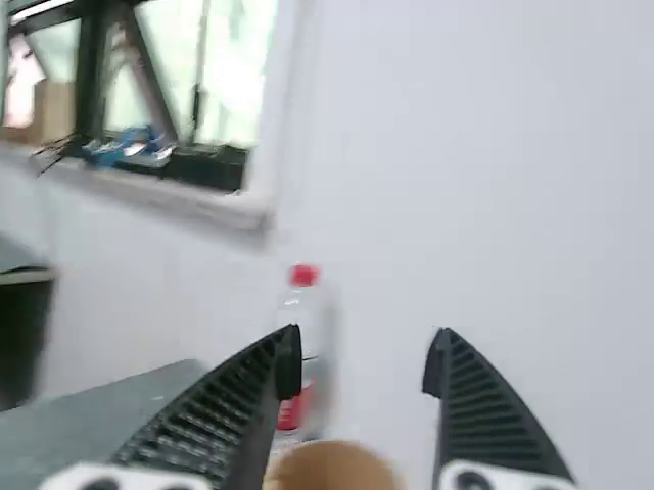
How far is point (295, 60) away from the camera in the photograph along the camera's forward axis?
585 millimetres

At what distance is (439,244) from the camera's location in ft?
1.557

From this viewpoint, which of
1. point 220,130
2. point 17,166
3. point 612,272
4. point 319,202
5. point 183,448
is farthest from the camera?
point 17,166

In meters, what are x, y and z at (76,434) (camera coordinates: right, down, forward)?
(-0.280, 0.220, 0.530)

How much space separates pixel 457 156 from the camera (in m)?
0.458

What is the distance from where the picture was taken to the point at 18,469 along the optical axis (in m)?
0.469

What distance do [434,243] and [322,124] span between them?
0.669 ft

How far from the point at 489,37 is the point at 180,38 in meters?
0.660

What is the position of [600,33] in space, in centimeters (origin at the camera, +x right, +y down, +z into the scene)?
(22.5, -16.9, 37.7)

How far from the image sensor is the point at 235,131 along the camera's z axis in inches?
31.14

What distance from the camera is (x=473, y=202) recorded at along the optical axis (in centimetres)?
45.0

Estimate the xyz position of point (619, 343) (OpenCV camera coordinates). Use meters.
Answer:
(0.244, 0.084, 0.383)

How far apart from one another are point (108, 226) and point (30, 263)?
0.365 meters

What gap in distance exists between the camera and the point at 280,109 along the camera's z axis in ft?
1.982

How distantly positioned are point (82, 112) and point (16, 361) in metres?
0.667

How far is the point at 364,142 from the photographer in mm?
526

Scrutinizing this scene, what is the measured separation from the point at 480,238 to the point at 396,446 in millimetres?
252

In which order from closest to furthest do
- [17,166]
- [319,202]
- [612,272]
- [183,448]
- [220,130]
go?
[183,448]
[612,272]
[319,202]
[220,130]
[17,166]

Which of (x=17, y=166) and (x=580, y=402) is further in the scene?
(x=17, y=166)

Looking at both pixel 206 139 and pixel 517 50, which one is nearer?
pixel 517 50

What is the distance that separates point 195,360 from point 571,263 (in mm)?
545

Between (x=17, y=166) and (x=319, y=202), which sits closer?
(x=319, y=202)

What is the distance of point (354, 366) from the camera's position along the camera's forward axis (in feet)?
1.805
